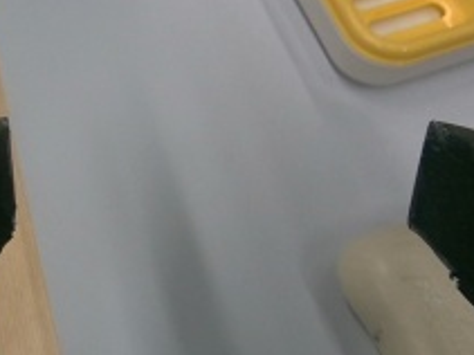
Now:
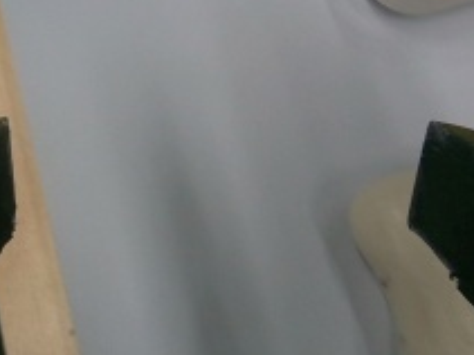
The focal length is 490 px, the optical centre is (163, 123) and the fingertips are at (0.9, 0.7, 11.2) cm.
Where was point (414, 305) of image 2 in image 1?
out of view
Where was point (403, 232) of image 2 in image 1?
[389, 285]
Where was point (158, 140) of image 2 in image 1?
[150, 204]
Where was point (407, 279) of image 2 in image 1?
[397, 330]
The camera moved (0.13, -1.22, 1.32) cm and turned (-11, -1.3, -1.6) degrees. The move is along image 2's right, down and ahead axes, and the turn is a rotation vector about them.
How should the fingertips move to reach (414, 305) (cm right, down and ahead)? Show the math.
Match in image 1: out of view, so can't triangulate
Depth by eye ~ 16.5 cm
Right of the camera = (x - centre x) * depth / focal length = (414 - 163) * 16.5 / 490 = 8.5 cm
Down from the camera = (y - centre y) * depth / focal length = (305 - 123) * 16.5 / 490 = 6.1 cm
From the fingertips = (right, down, depth) - fingertips = (8.5, 6.1, 16.5) - (0.9, 0.7, 11.2) = (7.6, 5.4, 5.3) cm
Is that point where the fingertips would close? no
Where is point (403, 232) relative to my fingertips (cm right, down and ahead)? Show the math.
Match in image 1: (389, 285)
Lens distortion: small
With the camera's turn undone = (389, 285) rotated by (11, 1.3, 1.6) degrees = (389, 193)
Disparity in y = 193 - 232 = -39 px
Pixels from centre = 193 - 123 = 70 px
Depth = (focal length * move down - pixels from centre * move ahead) / disparity = (490 * (-1.22) - 70 * 1.32) / (-39) = (-597.8 - 92.4) / (-39) = -690.2 / (-39) = 17.7 cm
Right of the camera = (x - centre x) * depth / focal length = (403 - 163) * 17.7 / 490 = 8.7 cm
Down from the camera = (y - centre y) * depth / focal length = (232 - 123) * 17.7 / 490 = 3.9 cm
From the fingertips = (right, down, depth) - fingertips = (8.7, 3.9, 17.7) - (0.9, 0.7, 11.2) = (7.8, 3.2, 6.5) cm
Is that point where the fingertips would close? no
